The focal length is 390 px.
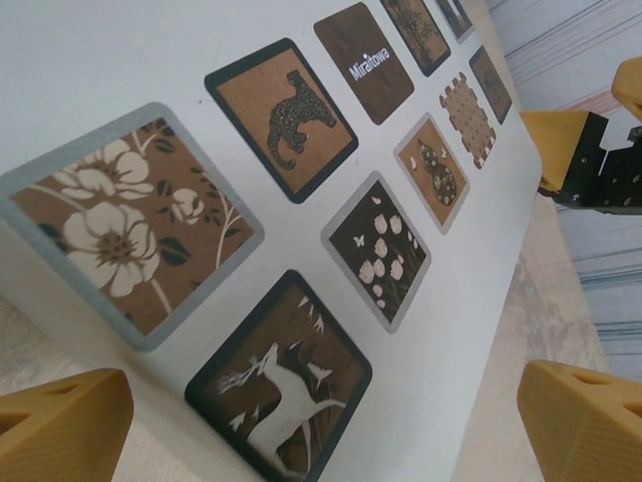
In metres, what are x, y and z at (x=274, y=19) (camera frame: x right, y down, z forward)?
(-0.013, -0.064, 0.114)

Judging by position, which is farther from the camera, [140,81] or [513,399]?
[513,399]

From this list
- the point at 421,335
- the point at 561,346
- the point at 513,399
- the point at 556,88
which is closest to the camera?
the point at 421,335

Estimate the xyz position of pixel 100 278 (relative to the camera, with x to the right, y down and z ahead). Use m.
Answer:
(-0.038, 0.007, 0.068)

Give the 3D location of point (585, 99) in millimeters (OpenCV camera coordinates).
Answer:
(357, -184, 514)

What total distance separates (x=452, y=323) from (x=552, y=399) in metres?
0.051

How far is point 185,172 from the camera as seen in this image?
84 millimetres

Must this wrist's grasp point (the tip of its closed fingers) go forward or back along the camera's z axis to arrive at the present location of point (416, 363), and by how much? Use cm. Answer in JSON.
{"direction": "forward", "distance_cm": 2.2}

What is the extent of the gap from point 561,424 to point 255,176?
85 mm

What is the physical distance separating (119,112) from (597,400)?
0.105 metres

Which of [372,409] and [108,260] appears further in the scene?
[372,409]

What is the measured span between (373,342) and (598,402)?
2.02 inches

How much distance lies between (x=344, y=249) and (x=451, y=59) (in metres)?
0.133

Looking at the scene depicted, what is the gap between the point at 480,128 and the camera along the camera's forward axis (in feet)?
0.625

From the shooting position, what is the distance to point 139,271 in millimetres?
73

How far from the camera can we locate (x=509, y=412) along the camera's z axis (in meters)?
0.310

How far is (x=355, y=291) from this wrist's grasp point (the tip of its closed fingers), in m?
0.025

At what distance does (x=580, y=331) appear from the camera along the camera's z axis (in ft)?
1.490

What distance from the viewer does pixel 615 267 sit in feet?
1.707

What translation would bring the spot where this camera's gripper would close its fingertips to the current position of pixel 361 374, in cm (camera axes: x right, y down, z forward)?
(1.1, 0.1, 0.8)

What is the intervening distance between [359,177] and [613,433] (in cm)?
8.5

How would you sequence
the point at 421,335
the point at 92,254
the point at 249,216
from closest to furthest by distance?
the point at 92,254 < the point at 249,216 < the point at 421,335

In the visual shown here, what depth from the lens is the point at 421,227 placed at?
136mm

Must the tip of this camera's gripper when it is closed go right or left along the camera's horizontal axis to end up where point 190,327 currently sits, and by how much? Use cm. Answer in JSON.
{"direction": "left", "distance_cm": 2.6}

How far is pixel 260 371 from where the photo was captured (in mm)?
84

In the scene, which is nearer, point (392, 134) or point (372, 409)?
point (372, 409)

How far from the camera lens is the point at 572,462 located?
75 millimetres
